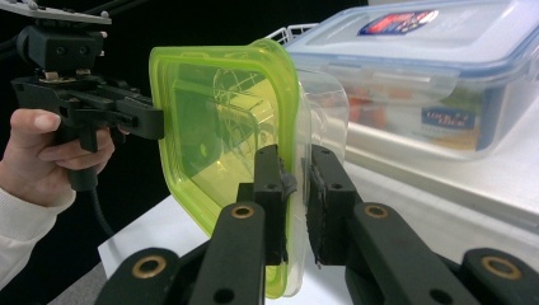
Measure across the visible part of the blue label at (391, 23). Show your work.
Real size ≈ 5.1 cm
Edges: (366, 26), (430, 20)
Size in pixels = √((430 - 366)² + (26 - 20)²) = 64 px
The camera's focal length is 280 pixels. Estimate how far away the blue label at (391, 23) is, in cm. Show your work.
Depth = focal length · real size / size in pixels = 280 · 5.1 / 64 = 22.3 cm
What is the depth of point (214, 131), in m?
0.177
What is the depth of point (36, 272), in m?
1.085
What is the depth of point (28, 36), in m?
0.213
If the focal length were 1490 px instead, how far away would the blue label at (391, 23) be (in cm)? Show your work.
Depth = focal length · real size / size in pixels = 1490 · 5.1 / 64 = 118.7 cm
